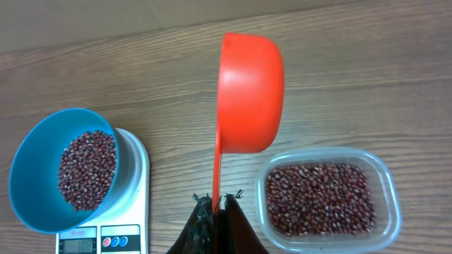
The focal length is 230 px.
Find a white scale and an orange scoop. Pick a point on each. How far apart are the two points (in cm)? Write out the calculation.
White scale: at (114, 233), depth: about 35.2 cm
Orange scoop: at (251, 66), depth: about 9.0 cm
Gap in the image plane: about 26.3 cm
Depth gap = 35.2 - 9.0 = 26.2 cm
Distance = sqrt(gap in the image plane^2 + depth gap^2) = sqrt(26.3^2 + 26.2^2) = 37.1 cm
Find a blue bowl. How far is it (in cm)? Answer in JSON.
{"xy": [47, 214], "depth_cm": 31.9}
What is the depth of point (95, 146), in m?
0.361
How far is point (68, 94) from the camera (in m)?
0.470
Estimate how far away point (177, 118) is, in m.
0.411
